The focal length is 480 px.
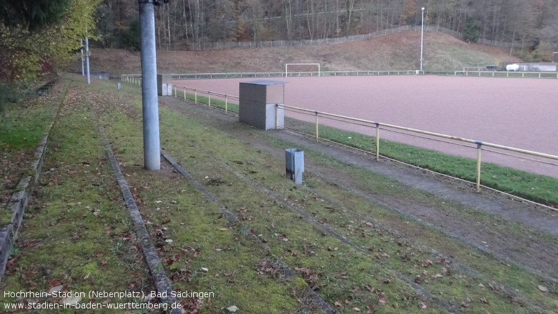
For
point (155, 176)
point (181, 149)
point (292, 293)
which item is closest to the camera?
point (292, 293)

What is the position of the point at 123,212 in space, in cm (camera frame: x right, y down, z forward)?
(-210, 75, 641)

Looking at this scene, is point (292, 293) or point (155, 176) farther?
point (155, 176)

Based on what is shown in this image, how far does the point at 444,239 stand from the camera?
666 centimetres

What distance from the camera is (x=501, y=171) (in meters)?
11.0

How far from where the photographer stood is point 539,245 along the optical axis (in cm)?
673

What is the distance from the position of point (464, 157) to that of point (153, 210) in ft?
30.2

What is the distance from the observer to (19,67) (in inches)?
643

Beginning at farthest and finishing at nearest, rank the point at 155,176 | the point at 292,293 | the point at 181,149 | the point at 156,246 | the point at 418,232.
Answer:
the point at 181,149
the point at 155,176
the point at 418,232
the point at 156,246
the point at 292,293

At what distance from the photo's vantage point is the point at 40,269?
15.1 feet

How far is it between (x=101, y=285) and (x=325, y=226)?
3.35 metres

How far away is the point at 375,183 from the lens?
9.87m

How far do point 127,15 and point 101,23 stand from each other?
27.9 ft

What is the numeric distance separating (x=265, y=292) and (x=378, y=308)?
1.05m

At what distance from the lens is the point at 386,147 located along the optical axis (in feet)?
45.3

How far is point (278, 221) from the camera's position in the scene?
6.67 m

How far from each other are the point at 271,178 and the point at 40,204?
4.32 metres

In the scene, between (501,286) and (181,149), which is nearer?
(501,286)

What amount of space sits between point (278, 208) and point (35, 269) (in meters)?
3.61

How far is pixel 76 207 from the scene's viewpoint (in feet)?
21.4

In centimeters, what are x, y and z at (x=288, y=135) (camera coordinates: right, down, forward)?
(32, -70, 1589)

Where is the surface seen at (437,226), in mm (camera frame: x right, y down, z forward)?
(2437, 1059, 7312)

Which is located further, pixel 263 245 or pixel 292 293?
pixel 263 245
